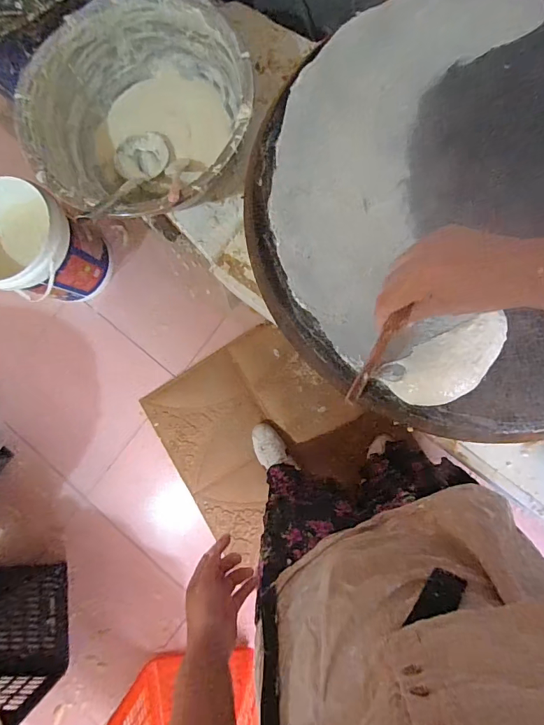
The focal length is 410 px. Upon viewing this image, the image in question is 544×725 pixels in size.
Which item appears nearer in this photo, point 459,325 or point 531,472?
point 459,325

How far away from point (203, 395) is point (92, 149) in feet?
2.546

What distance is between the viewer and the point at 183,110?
0.860 meters

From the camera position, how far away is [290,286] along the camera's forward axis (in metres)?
0.468

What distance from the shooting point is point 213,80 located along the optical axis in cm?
78.5

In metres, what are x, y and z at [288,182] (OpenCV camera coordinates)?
(0.020, -0.215, 0.471)

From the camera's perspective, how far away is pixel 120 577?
4.494 feet

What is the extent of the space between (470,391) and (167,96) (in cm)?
84.6

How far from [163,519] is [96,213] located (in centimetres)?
113.6

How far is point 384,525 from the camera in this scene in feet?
1.887

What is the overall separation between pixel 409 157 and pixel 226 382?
996mm

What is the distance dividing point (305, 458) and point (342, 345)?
894mm

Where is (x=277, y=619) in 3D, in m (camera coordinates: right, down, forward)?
(0.009, 0.322, 0.534)

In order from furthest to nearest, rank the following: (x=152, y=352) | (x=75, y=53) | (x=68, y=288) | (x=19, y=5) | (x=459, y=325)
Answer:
1. (x=152, y=352)
2. (x=68, y=288)
3. (x=75, y=53)
4. (x=19, y=5)
5. (x=459, y=325)

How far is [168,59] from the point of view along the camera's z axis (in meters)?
0.799

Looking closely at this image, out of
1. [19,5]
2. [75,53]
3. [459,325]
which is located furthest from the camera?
[75,53]

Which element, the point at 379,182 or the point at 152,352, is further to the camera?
the point at 152,352

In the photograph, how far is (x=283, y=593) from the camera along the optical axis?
0.562 m

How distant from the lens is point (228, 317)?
52.89 inches

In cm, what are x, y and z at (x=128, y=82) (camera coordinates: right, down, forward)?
(-29.2, -57.4, 80.9)

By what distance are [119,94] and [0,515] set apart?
53.15 inches

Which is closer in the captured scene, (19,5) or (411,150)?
(411,150)

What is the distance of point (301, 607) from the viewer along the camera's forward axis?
19.79 inches
